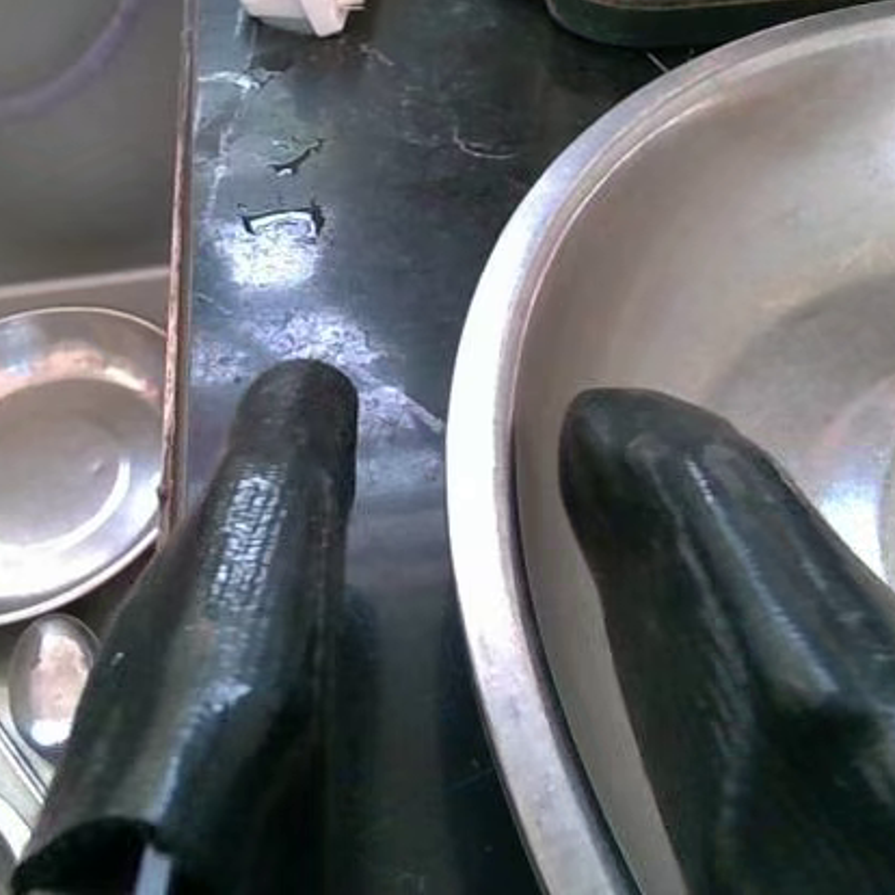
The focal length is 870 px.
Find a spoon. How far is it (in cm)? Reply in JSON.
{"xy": [48, 669], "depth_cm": 33.7}
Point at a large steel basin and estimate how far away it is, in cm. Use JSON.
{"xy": [768, 401], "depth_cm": 13.6}
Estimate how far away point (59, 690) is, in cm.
33.0
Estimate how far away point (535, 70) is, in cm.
20.3
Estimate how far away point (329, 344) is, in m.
0.152
